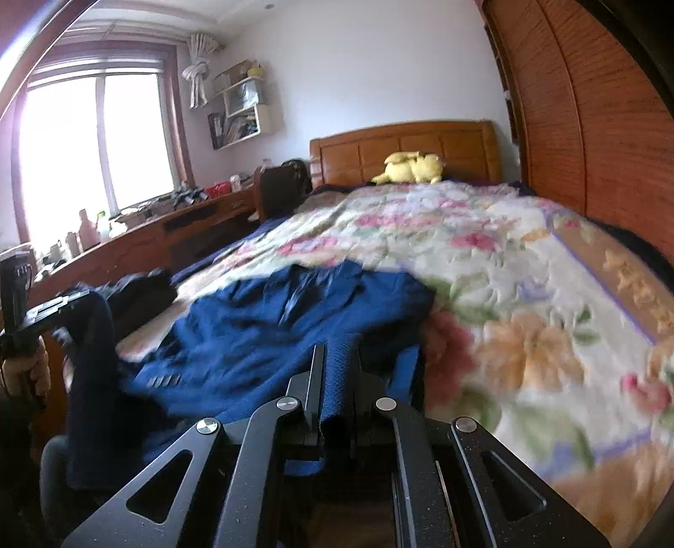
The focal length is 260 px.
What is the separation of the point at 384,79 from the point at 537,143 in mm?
1221

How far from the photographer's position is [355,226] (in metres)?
0.996

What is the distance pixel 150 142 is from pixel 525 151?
8.432 ft

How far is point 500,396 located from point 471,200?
3.860 feet

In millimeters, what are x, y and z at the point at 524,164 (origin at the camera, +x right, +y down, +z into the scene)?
(1124, -743, 1125)

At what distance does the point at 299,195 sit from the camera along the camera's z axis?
1819 mm

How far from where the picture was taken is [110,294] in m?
0.517

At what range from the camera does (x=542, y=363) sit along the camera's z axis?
0.747 ft

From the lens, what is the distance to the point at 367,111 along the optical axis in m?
1.678

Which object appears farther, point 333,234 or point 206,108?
point 206,108

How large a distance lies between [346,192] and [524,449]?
1.767 metres

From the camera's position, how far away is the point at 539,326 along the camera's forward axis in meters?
0.285

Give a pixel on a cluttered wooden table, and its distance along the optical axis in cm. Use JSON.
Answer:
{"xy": [181, 228], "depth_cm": 138.4}

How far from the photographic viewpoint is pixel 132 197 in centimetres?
142.1

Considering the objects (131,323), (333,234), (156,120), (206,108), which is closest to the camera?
(131,323)

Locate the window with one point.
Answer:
[97, 139]

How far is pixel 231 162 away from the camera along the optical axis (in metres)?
2.169

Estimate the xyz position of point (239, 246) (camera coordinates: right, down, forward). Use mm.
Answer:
(-401, -189, 1085)

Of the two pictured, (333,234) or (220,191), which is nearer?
(333,234)
